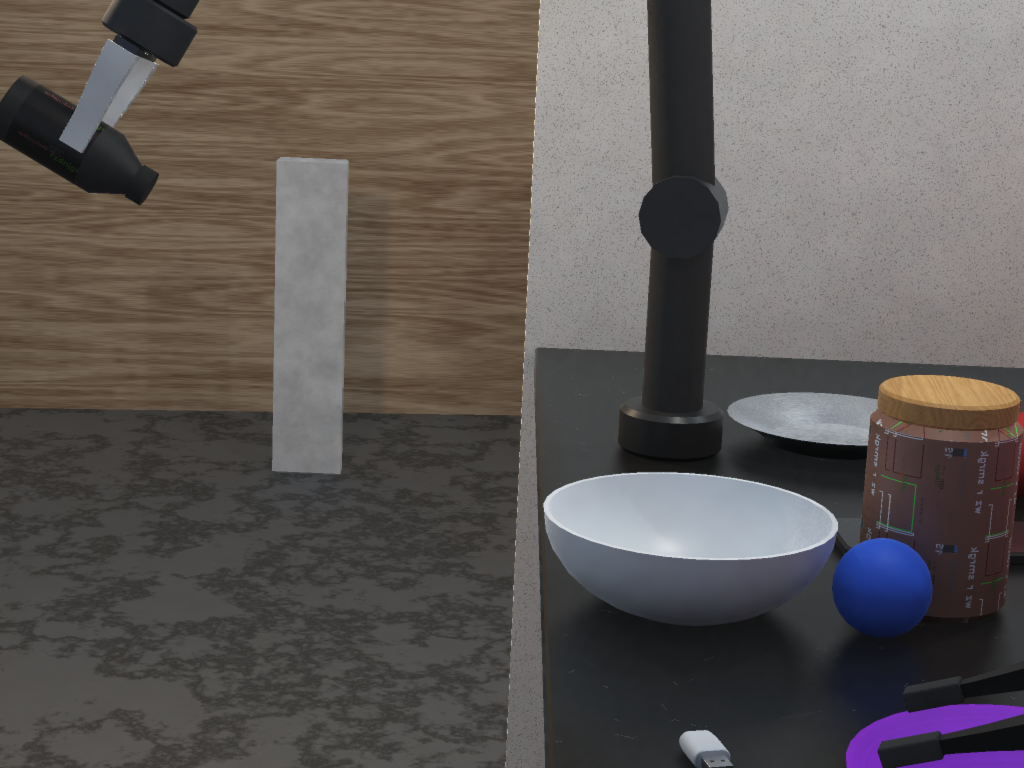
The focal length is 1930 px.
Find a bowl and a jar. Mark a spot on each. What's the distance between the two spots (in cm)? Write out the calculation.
Bowl: at (688, 531), depth ≈ 121.6 cm
Jar: at (947, 485), depth ≈ 111.3 cm
Difference across the image ≈ 14.4 cm
Depth difference = 121.6 - 111.3 = 10.3 cm
Straight-line distance = sqrt(difference across the image^2 + depth difference^2) = sqrt(14.4^2 + 10.3^2) = 17.7 cm
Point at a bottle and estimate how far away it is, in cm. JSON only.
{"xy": [42, 130], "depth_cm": 150.7}
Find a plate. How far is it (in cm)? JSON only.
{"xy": [810, 422], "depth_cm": 158.3}
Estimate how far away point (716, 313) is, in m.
1.83
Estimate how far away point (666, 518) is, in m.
1.22
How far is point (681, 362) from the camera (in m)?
1.46
